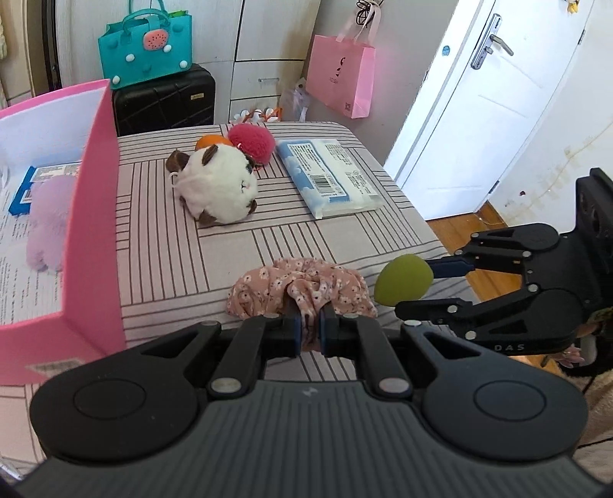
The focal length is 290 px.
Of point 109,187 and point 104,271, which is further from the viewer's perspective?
point 109,187

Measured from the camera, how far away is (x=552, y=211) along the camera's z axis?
112.4cm

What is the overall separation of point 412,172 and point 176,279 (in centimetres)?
97.2

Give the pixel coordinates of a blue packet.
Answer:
(27, 192)

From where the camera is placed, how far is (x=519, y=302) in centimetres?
15.2

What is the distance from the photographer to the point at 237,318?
0.23 metres

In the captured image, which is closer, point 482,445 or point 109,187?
point 482,445

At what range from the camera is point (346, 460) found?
37 mm

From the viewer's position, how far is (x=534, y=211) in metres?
1.23

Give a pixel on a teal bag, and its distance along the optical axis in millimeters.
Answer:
[146, 50], 613 millimeters

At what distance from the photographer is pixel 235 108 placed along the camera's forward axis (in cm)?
117.3

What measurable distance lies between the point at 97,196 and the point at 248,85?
1123 millimetres

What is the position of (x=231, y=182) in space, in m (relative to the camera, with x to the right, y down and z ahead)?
(-0.069, -0.049, 0.248)

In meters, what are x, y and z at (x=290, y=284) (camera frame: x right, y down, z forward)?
(-0.010, 0.025, 0.152)

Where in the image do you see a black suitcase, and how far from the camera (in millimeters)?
[165,100], 744 millimeters

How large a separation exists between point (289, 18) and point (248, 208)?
108.7 centimetres

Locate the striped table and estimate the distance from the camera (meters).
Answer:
(238, 245), 0.272 meters

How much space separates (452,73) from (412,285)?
795mm

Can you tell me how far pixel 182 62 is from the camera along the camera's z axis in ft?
2.38

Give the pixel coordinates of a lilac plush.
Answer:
(48, 222)

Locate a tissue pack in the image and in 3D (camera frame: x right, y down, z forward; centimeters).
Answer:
(330, 176), at (2.5, -7.2, 33.9)

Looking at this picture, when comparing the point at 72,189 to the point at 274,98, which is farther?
the point at 274,98

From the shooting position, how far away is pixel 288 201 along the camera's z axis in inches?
12.85
